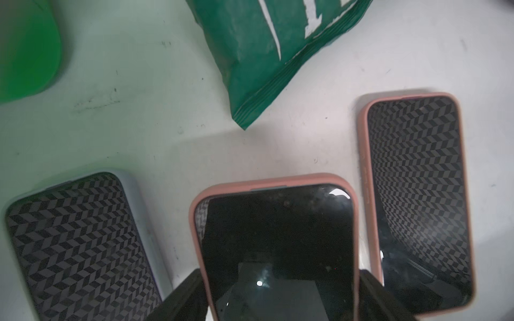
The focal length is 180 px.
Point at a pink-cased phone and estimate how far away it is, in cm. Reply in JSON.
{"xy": [397, 188], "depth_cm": 12.8}
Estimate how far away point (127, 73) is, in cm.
12.3
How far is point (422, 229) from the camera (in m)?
0.129
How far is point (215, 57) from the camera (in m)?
0.101
